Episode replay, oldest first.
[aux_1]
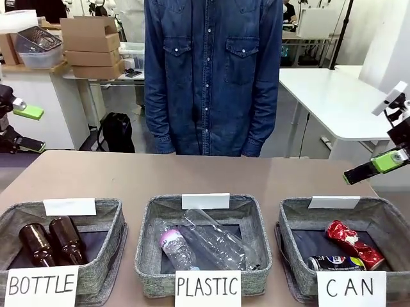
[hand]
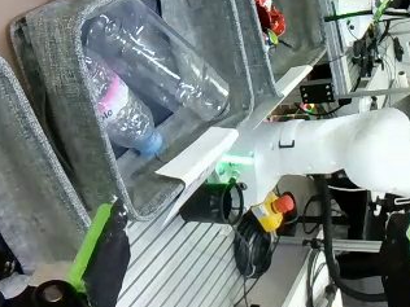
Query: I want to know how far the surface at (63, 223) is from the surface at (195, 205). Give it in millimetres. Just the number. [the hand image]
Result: 546
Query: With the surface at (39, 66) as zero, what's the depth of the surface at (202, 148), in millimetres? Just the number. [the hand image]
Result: 154
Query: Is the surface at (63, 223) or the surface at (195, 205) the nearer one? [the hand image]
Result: surface at (63, 223)
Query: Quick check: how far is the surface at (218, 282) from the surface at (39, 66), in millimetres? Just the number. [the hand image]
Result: 737
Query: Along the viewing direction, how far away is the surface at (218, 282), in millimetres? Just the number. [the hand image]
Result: 1030
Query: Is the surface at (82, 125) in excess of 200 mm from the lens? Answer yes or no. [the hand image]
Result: yes
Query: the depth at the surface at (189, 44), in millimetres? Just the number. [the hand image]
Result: 639
